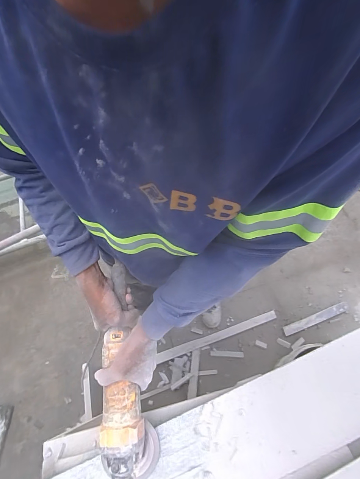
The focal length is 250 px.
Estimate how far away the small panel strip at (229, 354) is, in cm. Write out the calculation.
Endpoints: (209, 353), (244, 355)
Physical size ≈ 17.0 cm
Size in pixels = √((244 - 209)² + (355 - 353)²) = 35 px
Depth = focal length × physical size / size in pixels = 250 × 17.0 / 35 = 121.4 cm
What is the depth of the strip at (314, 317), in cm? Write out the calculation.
Endpoints: (283, 333), (347, 305)
Physical size ≈ 35.0 cm
Size in pixels = √((347 - 283)² + (333 - 305)²) = 70 px
Depth = focal length × physical size / size in pixels = 250 × 35.0 / 70 = 125.0 cm
